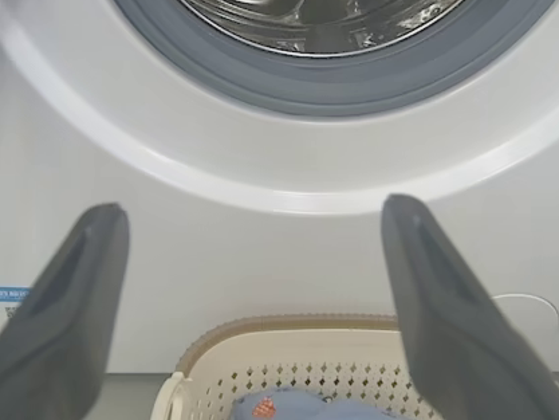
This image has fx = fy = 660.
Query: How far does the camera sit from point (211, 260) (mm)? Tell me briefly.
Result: 515 mm.
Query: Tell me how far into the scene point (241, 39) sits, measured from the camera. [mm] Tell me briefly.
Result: That's 444 mm.
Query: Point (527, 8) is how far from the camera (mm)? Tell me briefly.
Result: Close to 412 mm.
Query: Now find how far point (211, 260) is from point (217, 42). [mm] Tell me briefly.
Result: About 171 mm, straight-line.
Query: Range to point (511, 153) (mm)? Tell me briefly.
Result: Close to 472 mm.
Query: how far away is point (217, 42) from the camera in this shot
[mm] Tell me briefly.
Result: About 431 mm.
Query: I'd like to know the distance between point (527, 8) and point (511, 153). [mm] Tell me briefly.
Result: Around 107 mm.
